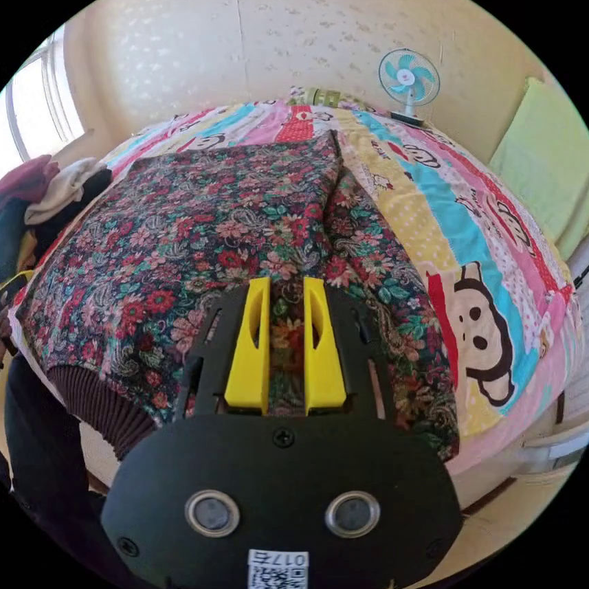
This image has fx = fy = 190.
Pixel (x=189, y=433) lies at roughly 4.2 centimeters from the camera.
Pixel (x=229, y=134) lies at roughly 51.6 centimeters from the camera.
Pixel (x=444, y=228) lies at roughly 27.7 centimeters from the camera.
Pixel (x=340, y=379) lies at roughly 6.8 centimeters from the camera.
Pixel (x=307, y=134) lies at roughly 48.0 centimeters from the camera.
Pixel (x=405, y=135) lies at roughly 59.2 centimeters from the camera.
